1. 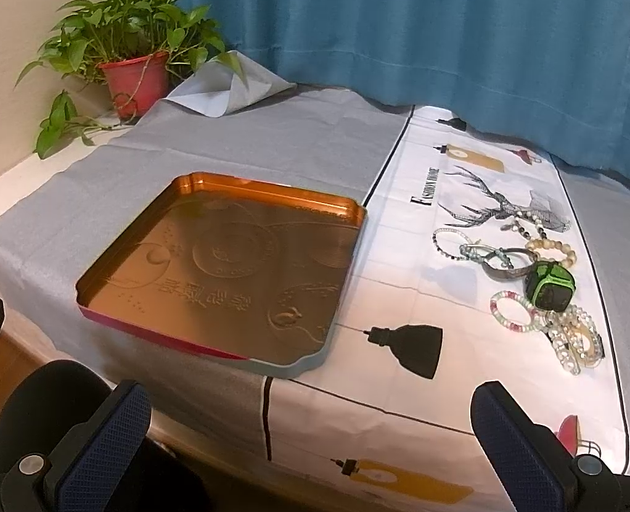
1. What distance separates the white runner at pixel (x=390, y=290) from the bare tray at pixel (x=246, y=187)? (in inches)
9.1 inches.
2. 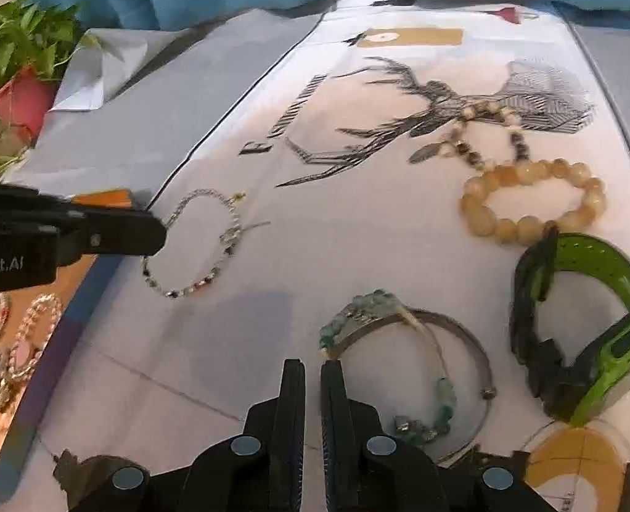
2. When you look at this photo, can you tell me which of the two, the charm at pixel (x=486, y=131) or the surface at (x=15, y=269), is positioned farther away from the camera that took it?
The charm at pixel (x=486, y=131).
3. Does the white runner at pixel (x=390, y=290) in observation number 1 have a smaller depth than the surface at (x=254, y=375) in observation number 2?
No.
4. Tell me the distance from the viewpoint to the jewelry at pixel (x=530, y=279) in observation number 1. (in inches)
13.6 inches.
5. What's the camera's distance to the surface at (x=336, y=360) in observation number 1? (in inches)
11.4 inches.
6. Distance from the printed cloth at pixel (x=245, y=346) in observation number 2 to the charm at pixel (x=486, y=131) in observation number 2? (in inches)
7.1 inches.
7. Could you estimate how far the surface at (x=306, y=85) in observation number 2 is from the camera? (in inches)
12.1 inches.
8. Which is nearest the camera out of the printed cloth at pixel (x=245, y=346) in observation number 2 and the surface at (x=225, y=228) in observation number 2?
The printed cloth at pixel (x=245, y=346) in observation number 2.
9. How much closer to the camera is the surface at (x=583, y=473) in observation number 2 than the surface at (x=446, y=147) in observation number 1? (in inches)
21.5 inches.
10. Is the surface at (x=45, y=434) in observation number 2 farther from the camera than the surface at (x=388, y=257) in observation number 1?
No.
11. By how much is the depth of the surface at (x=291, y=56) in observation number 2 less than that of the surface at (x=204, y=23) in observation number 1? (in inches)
9.6 inches.
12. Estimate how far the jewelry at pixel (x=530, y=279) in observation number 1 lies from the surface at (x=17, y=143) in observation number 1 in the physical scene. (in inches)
34.5 inches.
